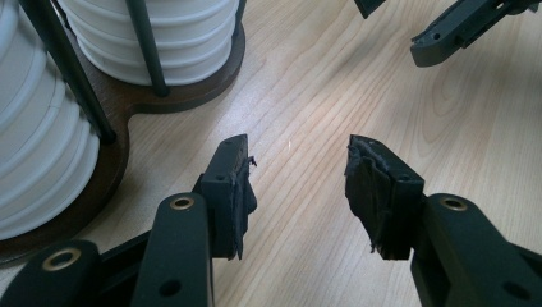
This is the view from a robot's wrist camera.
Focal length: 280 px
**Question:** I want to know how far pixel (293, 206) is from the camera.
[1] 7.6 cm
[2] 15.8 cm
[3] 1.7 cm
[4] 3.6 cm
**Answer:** [2]

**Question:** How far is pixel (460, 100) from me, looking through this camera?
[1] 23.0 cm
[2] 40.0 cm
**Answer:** [1]

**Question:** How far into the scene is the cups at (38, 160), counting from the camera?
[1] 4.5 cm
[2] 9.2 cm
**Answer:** [2]

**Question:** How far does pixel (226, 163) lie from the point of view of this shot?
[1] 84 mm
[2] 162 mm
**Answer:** [1]

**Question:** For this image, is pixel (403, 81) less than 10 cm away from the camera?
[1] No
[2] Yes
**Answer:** [1]

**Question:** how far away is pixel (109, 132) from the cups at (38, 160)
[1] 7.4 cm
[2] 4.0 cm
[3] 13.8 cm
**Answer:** [2]

